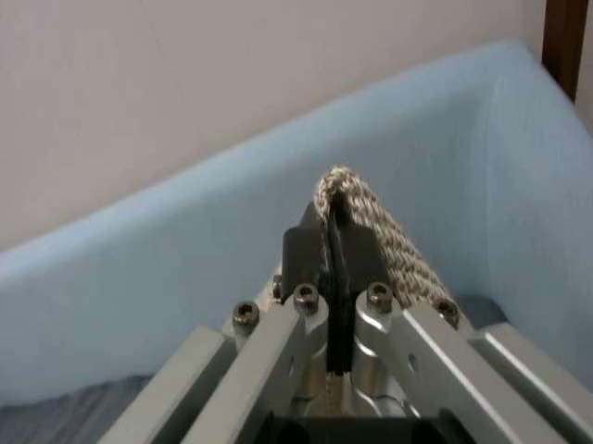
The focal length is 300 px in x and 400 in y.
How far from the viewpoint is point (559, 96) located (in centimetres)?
43.3

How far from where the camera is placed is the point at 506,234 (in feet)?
1.67

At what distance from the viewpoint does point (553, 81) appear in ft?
1.49

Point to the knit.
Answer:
(400, 257)

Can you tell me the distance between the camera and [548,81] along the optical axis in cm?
45.1

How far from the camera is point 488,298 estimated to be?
61.8 centimetres
